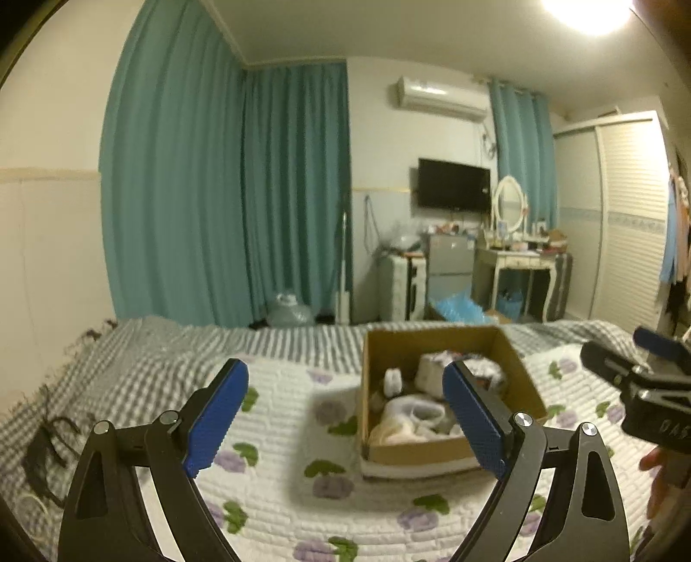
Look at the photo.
Estimate the camera's range to the spot at 325,276. I need it in feet. Reply in plain English. The spot at 325,276 sits about 7.4 ft away.
What's the range from the camera to the spot at 439,316? I need it in feet. Reply in plain English. 5.4 ft.
If I'm looking through this camera, how far away is the spot at 347,314? I need it in feet. Reply in plain English. 7.1 ft or so.
the camera and the spot at 324,282 more than 20 ft apart? Return a boolean. false
For this image, determine the depth of the spot at 500,171. I need it in feet. Reply in plain English. 6.5 ft.
What distance is the spot at 419,507 from the camera at? I need it in feet. Reply in plain English. Approximately 0.7 ft.
Checking: how far is the spot at 123,294 from my camera right now? I need it in feet. Reply in plain English. Around 2.4 ft.
